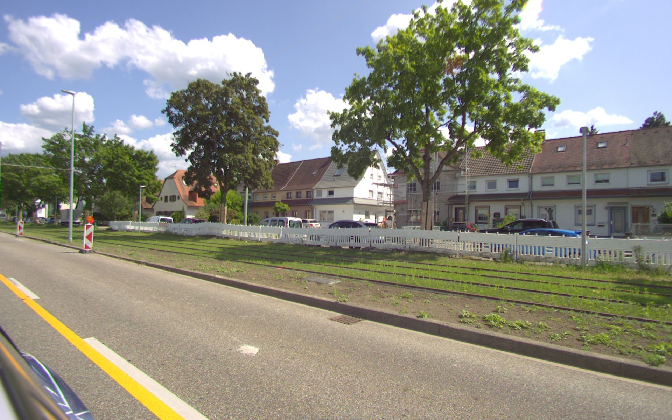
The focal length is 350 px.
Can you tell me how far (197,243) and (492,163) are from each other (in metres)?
26.4

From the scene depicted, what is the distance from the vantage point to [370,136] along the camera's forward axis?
58.5ft

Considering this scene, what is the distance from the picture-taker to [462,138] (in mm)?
15682

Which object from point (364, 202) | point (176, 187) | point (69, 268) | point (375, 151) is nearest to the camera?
point (69, 268)

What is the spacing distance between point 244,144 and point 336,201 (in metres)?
17.9

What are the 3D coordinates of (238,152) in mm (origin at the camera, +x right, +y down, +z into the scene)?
(-6878, -4070, 25907)

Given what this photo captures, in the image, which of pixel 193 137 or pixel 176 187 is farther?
pixel 176 187

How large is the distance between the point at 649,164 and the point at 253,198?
4462 cm

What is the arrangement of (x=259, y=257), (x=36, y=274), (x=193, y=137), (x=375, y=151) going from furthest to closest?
(x=193, y=137), (x=375, y=151), (x=259, y=257), (x=36, y=274)

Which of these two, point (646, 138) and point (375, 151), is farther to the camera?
point (646, 138)

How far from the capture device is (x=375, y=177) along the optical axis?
44.4 m

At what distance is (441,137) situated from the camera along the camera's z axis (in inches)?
748

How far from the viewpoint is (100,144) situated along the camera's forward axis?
48456 millimetres

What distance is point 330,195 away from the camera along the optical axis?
4745cm

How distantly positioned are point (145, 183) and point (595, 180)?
4051 cm

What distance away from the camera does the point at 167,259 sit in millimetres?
13114

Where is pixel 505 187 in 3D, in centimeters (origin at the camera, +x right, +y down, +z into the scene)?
(1517, -182, 3035)

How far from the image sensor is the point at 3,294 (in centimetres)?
652

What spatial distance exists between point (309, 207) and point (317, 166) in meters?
7.73

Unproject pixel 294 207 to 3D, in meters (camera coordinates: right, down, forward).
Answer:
(-4.87, -0.19, 46.85)

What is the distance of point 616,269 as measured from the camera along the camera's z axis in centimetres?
1070

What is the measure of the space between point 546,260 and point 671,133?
77.5 ft
